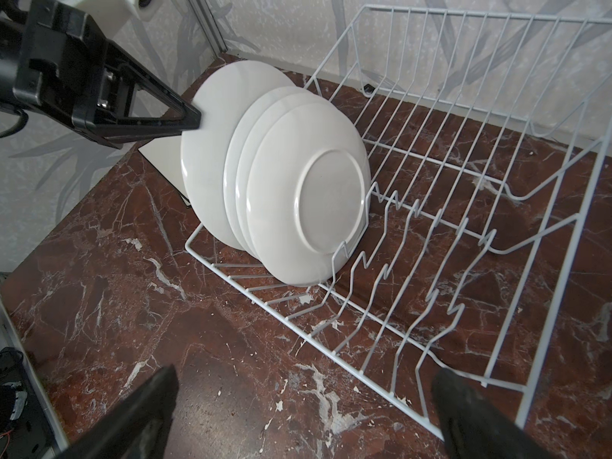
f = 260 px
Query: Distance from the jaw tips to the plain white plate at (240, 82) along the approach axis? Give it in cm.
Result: Around 23.5 cm to go.
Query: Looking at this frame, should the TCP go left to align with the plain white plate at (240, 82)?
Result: Yep
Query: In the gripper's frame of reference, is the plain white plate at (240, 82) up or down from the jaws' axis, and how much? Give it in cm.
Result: It's 9.6 cm up.
